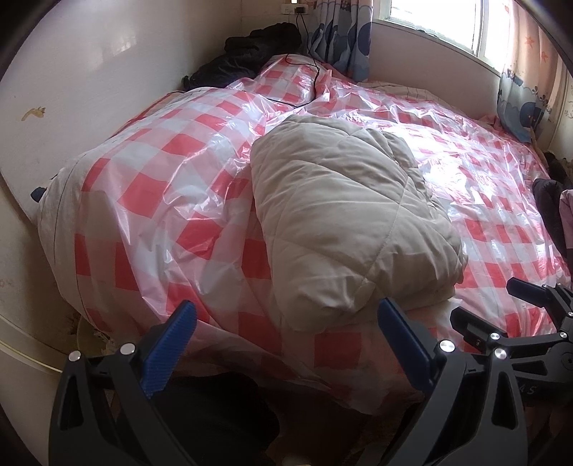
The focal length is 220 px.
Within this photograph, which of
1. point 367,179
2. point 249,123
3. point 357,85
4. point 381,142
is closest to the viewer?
point 367,179

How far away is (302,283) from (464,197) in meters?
0.515

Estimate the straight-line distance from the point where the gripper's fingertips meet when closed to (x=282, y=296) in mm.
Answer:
65

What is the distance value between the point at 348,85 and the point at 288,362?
3.321 ft

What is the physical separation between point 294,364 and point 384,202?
0.223 m

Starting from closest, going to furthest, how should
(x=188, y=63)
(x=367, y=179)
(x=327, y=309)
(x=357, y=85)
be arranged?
(x=327, y=309)
(x=367, y=179)
(x=188, y=63)
(x=357, y=85)

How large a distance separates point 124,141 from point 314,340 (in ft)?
1.344

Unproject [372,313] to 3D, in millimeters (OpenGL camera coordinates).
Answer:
(100, -84, -230)

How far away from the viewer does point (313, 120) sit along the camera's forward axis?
0.310 meters

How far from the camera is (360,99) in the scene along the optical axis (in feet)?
2.327

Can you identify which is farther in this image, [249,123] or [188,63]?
[188,63]

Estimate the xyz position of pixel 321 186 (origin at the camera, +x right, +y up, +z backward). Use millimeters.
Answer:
(36, 55, -218)

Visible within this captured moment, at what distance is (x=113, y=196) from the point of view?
200mm

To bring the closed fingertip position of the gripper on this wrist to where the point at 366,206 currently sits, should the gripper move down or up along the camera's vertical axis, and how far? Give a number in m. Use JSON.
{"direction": "up", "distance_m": 0.067}

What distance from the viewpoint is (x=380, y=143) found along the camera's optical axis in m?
0.295

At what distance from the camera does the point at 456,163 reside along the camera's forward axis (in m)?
0.504

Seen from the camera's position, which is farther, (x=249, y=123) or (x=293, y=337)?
(x=249, y=123)

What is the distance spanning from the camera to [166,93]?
0.576 meters

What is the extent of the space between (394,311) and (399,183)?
19.7 cm

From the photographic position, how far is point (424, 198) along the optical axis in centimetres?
25.6

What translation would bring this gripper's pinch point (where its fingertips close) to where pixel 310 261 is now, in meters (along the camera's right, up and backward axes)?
(0.021, 0.017, -0.054)

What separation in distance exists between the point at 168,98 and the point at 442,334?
858 mm

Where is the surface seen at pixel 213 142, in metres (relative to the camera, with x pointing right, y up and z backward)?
(-0.130, 0.174, -0.351)

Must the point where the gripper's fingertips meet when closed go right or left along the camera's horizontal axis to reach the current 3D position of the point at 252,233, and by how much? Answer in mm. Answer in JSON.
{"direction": "left", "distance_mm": 46}

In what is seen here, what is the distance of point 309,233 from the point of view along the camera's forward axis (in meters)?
0.194

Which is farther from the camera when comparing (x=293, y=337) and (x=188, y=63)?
(x=188, y=63)

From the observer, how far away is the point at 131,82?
0.406 metres
